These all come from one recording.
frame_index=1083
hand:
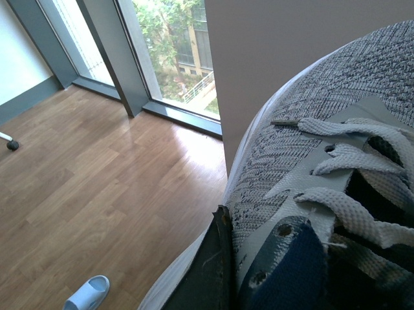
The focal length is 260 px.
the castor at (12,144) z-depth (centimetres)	159
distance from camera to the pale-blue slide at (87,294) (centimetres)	88
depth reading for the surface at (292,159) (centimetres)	9
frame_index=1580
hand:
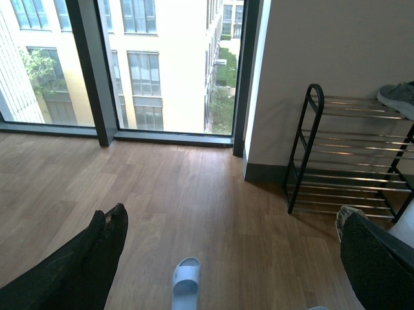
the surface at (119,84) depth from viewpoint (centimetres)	154
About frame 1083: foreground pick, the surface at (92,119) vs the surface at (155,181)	surface at (155,181)
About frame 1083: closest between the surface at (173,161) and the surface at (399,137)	surface at (399,137)
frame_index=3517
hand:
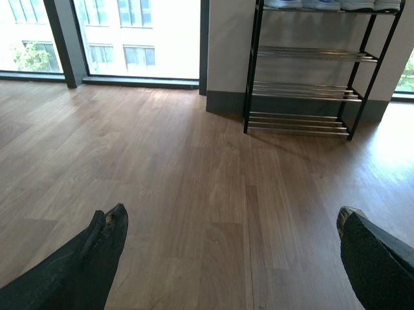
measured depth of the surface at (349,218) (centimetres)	9
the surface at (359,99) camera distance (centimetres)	116
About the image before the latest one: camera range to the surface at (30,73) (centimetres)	157
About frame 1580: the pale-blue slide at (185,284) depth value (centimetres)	70
